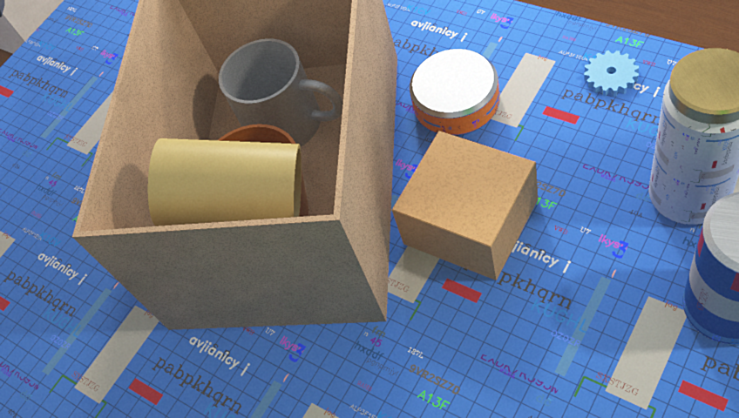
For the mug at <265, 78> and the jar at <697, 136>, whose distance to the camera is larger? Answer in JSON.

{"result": "mug"}

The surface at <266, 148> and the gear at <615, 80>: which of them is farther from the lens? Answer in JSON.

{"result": "gear at <615, 80>"}

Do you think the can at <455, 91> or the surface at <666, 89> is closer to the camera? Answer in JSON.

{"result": "surface at <666, 89>"}

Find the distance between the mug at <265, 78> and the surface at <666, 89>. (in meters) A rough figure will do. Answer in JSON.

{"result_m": 0.40}

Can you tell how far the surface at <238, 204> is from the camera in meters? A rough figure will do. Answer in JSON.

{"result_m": 0.59}

